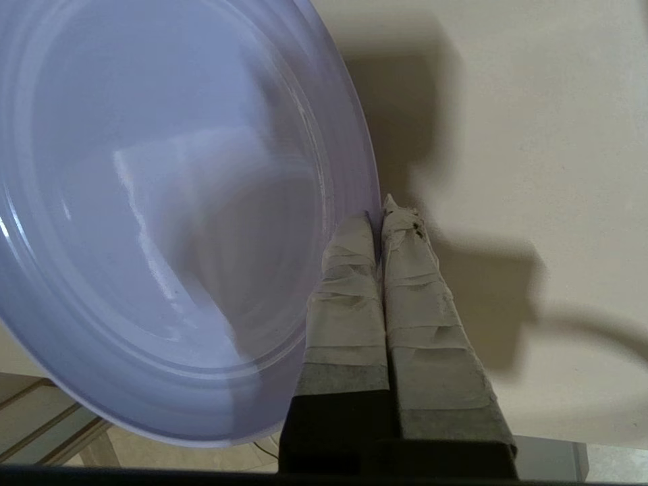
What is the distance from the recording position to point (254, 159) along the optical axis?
0.565 feet

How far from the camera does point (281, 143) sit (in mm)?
162

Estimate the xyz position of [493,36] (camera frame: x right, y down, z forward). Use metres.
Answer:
(0.050, -0.061, 0.125)

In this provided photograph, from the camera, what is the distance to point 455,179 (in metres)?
0.144

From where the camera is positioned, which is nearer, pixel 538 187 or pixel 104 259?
pixel 538 187

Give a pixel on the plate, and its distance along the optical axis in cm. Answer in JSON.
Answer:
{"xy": [131, 203], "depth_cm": 20.4}

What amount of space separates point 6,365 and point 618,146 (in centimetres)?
40.7

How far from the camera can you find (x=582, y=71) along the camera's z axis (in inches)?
4.66

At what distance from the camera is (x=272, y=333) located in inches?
7.45

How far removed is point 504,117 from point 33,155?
194 millimetres

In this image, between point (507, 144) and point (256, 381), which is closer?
point (507, 144)

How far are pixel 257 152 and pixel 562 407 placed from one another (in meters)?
0.149

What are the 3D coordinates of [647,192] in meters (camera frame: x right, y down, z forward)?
(0.094, -0.015, 0.121)

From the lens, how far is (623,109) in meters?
0.117

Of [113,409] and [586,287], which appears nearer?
[586,287]

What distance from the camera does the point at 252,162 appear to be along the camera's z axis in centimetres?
17.3

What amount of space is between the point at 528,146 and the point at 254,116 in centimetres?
9.6

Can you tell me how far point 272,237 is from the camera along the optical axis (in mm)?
181
